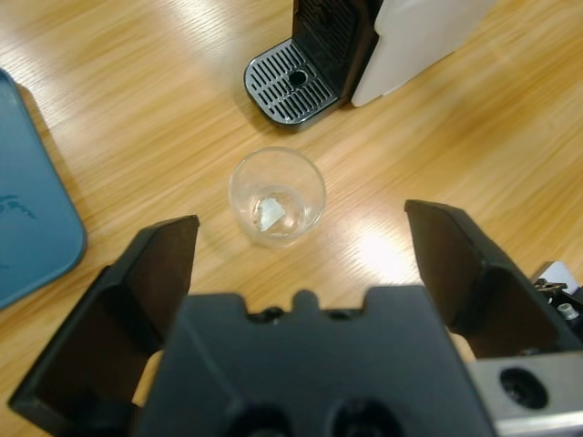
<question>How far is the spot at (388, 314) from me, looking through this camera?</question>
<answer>5.5 centimetres</answer>
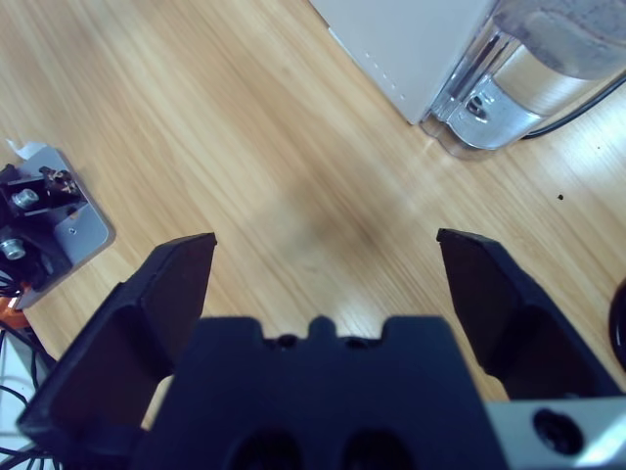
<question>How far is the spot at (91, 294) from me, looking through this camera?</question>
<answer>25.0 centimetres</answer>
